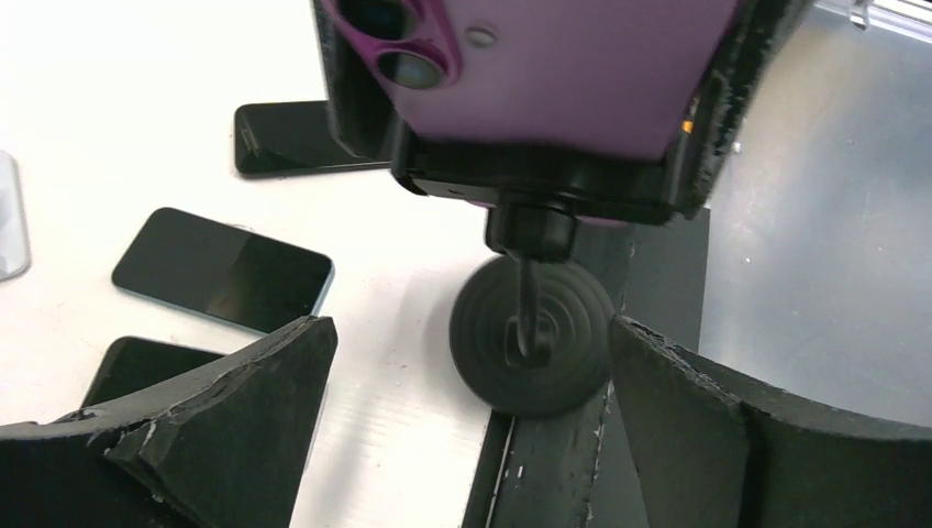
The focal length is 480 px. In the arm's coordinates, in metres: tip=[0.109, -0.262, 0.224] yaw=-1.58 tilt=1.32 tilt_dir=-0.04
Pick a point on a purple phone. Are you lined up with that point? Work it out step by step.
Purple phone: pixel (570, 74)
Going straight down, the gripper lands at: (430, 419)
Gap right in the image: about 0.010 m
Gap up in the image: about 0.027 m
Image right, in the arm's axes = (cos(yaw), sin(yaw)) = (cos(-1.58), sin(-1.58)) = (-0.009, -1.000)
Image up, in the arm's axes = (-sin(yaw), cos(yaw)) = (1.000, -0.009)
Move = gap right * image right + gap up * image up = 0.010 * (-0.009, -1.000) + 0.027 * (1.000, -0.009) = (0.027, -0.010) m
New position = tip + move = (0.109, -0.262) + (0.027, -0.010) = (0.136, -0.272) m
Distance to move = sqrt(0.027^2 + (-0.010)^2) = 0.029 m
Lined up (within 0.02 m)? 0.029 >= 0.02, so no
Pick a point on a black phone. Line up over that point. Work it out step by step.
Black phone: pixel (204, 266)
Going straight down, the gripper lands at: (430, 419)
Gap right in the image: about -0.171 m
Gap up in the image: about 0.100 m
Image right, in the arm's axes = (cos(yaw), sin(yaw)) = (cos(-1.58), sin(-1.58)) = (-0.009, -1.000)
Image up, in the arm's axes = (-sin(yaw), cos(yaw)) = (1.000, -0.009)
Move = gap right * image right + gap up * image up = -0.171 * (-0.009, -1.000) + 0.100 * (1.000, -0.009) = (0.102, 0.170) m
New position = tip + move = (0.109, -0.262) + (0.102, 0.170) = (0.211, -0.092) m
Distance to move = sqrt(0.102^2 + 0.170^2) = 0.198 m
Lined up already (within 0.02 m)? 0.198 >= 0.02, so no
